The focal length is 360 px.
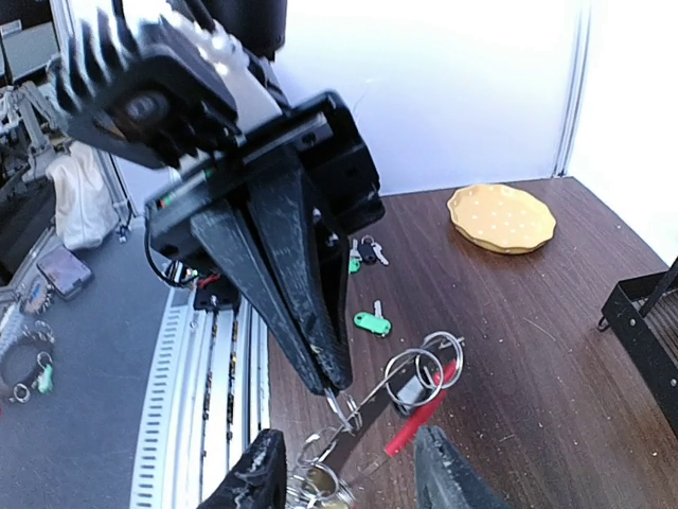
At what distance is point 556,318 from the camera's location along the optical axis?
42.6 centimetres

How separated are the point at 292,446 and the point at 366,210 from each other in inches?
10.98

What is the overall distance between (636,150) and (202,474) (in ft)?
2.855

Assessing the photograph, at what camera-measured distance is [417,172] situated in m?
0.745

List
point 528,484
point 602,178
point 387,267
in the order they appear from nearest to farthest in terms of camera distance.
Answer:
point 528,484
point 387,267
point 602,178

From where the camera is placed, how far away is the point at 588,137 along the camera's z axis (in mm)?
658

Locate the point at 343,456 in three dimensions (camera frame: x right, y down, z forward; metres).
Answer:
(0.000, 0.204, 0.319)

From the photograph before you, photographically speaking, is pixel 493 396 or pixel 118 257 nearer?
pixel 493 396

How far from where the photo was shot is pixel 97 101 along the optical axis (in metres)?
0.063

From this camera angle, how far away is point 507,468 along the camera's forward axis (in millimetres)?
288

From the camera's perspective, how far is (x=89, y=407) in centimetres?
35.0

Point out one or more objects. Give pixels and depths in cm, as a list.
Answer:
- yellow plate (503,217): 59.2 cm

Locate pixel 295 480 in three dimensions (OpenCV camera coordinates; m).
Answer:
(-0.048, 0.224, 0.300)

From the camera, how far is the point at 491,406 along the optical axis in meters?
0.345

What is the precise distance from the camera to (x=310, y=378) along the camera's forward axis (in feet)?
0.375

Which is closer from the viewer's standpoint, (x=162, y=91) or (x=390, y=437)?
(x=162, y=91)

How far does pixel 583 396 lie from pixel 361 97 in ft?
1.963

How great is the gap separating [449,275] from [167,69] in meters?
0.485
